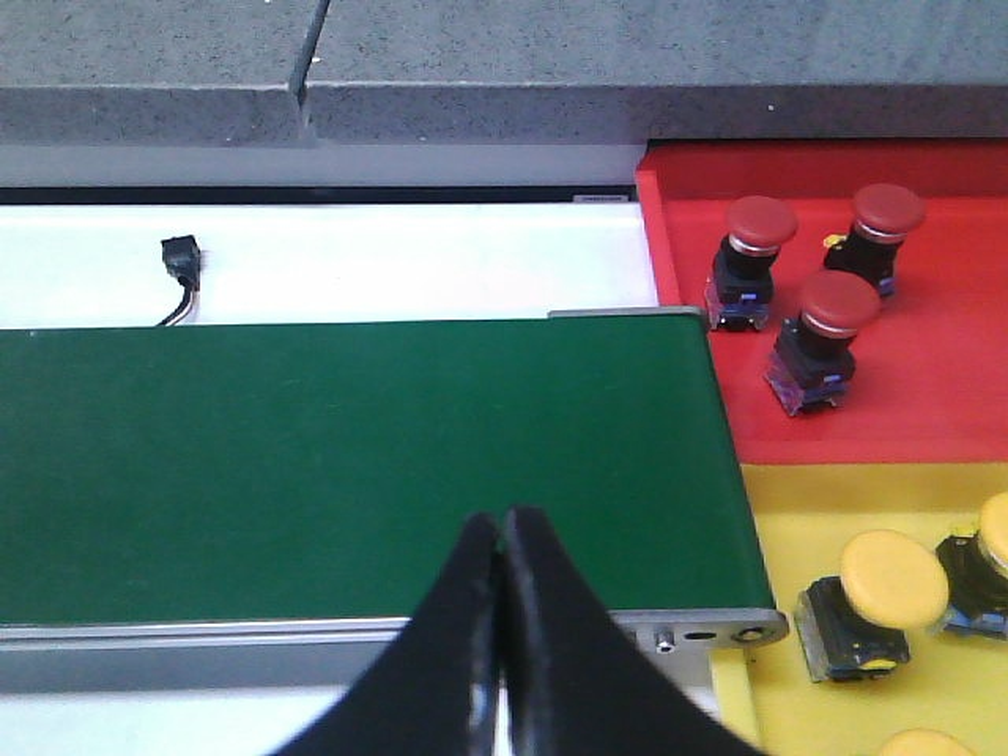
Input: narrower than 6 cm, the yellow button near [893, 581]?
Output: yes
